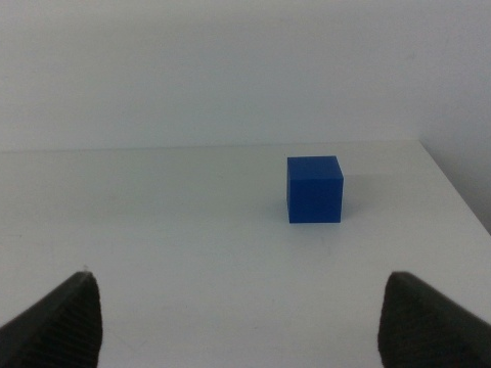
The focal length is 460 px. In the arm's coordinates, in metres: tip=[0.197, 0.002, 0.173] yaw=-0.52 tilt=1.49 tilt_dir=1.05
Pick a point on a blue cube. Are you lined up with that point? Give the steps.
Blue cube: pixel (314, 175)
Spot straight below the gripper: below the picture
Error right in the picture ≈ 0.080 m
Error up in the picture ≈ 0.306 m
Picture right, in the arm's axes = (cos(yaw), sin(yaw)) = (cos(-0.52), sin(-0.52)) = (0.868, -0.497)
Picture up, in the arm's axes = (-sin(yaw), cos(yaw)) = (0.497, 0.868)
Move = error right × picture right + error up × picture up = 0.080 × (0.868, -0.497) + 0.306 × (0.497, 0.868) = (0.222, 0.226) m
New position = tip + move = (0.197, 0.002) + (0.222, 0.226) = (0.419, 0.228) m
Distance to move = √(0.222² + 0.226²) = 0.317 m
Lined up (within 0.02 m)? 0.317 ≥ 0.02, so no
